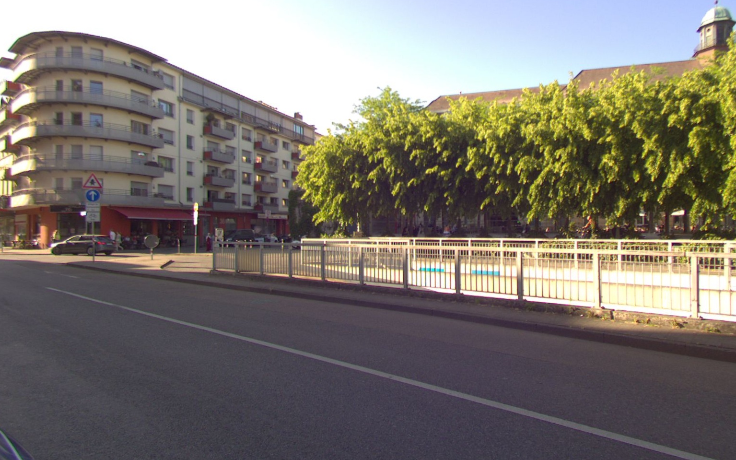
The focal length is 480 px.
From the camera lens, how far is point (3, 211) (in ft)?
159

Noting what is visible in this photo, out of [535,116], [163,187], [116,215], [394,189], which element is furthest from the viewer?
[163,187]

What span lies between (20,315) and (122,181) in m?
39.8

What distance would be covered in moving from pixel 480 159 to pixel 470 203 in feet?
7.87

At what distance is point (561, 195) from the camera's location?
59.9 ft

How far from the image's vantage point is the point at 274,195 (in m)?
69.8

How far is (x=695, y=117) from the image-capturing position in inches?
618

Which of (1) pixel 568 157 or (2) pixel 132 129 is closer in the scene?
(1) pixel 568 157

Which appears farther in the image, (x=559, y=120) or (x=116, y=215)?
(x=116, y=215)

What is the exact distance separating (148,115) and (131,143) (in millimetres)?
3399

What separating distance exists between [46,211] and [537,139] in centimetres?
4267

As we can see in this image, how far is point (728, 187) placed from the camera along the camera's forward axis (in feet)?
47.6

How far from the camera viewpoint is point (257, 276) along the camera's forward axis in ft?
46.2

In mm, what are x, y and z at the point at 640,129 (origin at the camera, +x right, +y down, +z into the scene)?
(9730, -3472, 16410)

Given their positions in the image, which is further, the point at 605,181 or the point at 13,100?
the point at 13,100

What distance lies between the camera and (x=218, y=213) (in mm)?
57303

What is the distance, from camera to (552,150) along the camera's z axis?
735 inches

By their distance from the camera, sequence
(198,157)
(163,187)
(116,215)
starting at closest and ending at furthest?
1. (116,215)
2. (163,187)
3. (198,157)

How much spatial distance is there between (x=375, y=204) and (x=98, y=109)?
32030 millimetres

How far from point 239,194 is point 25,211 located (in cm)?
2166

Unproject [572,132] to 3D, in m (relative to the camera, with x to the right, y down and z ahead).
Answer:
(8.27, -3.84, 18.77)

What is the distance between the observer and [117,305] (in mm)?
10452

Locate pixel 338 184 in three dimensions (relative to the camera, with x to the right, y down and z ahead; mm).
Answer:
(-1518, -2344, 25261)
